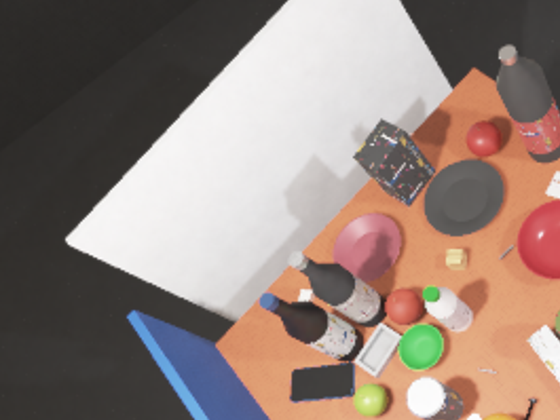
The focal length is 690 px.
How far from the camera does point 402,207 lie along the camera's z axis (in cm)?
152.0

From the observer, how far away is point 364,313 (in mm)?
1374

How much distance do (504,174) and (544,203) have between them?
149 millimetres

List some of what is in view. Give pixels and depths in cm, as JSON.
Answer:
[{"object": "plate", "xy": [368, 245], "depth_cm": 152.2}, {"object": "bottle", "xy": [341, 290], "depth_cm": 129.0}]

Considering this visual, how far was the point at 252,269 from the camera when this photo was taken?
1937 mm

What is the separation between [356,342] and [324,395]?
0.427ft

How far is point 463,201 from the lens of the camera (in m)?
1.44

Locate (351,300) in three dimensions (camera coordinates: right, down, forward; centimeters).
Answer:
(13.4, 17.3, 132.5)

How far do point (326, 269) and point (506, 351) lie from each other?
0.37m

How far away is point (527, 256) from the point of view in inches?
50.31

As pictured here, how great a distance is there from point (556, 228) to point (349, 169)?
73.0 centimetres

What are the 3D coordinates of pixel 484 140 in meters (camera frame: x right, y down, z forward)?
(0.417, -0.148, 1.401)

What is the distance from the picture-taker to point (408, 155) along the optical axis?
142.7 centimetres

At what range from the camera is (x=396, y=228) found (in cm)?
147.7

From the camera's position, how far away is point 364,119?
6.040ft
